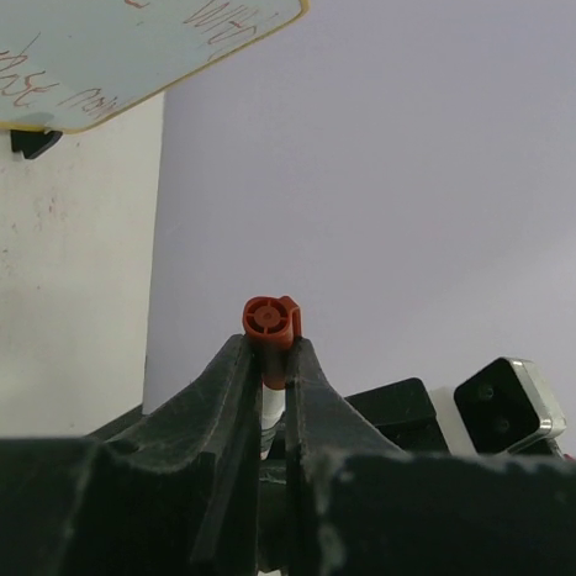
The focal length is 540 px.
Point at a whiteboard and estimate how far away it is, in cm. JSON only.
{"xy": [15, 57], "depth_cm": 25.7}
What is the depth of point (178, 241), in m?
0.776
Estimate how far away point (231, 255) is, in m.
0.770
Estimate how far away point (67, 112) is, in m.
0.372
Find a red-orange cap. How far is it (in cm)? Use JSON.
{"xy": [269, 313], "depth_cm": 12.9}
